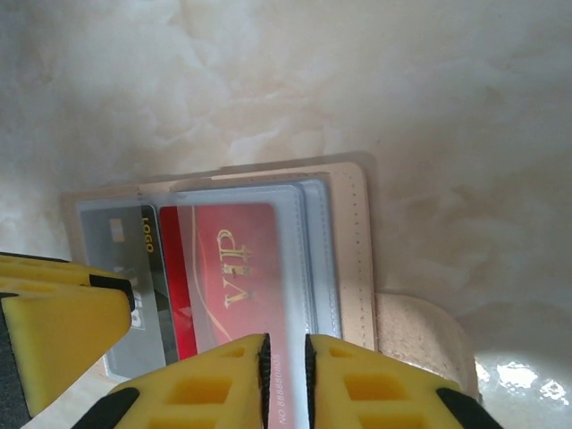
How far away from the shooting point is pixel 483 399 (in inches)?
3.94

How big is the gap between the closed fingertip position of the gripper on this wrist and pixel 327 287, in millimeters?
27

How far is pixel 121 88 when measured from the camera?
0.155 meters

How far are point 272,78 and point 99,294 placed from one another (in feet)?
0.306

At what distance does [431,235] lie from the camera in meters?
0.100

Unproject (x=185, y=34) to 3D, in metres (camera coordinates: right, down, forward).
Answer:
(-0.038, -0.070, 0.132)

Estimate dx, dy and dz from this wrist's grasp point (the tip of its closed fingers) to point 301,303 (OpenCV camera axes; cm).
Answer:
(0.5, -0.7, 2.5)

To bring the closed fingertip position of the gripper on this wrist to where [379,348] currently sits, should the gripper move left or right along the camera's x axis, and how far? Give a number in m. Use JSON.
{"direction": "right", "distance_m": 0.029}

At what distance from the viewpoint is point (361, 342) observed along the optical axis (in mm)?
112

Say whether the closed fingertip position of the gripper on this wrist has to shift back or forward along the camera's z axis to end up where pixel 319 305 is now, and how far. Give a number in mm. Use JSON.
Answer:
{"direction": "forward", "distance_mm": 22}

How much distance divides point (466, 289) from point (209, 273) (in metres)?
0.089

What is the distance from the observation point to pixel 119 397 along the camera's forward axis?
0.061m

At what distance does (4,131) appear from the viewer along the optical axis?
0.701ft

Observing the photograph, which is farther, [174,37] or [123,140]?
[123,140]

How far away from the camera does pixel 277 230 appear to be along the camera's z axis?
0.120m

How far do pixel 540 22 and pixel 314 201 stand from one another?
0.235 ft

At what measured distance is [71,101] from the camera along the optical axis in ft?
0.573

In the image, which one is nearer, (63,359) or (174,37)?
(63,359)

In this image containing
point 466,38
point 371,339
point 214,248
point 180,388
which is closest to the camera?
point 180,388

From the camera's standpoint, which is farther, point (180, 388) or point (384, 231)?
point (384, 231)

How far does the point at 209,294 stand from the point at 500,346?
9.9 centimetres

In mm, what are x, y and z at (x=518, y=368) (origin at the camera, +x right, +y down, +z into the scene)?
(63, 41, 94)

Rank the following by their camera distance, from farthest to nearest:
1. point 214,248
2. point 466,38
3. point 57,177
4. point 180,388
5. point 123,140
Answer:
point 57,177 → point 123,140 → point 214,248 → point 466,38 → point 180,388

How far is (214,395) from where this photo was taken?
7.0 centimetres

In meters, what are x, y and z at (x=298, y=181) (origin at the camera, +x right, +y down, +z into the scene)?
(0.004, -0.012, 0.118)

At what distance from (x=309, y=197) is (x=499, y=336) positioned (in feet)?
0.219

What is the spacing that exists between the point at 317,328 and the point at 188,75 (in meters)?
0.105
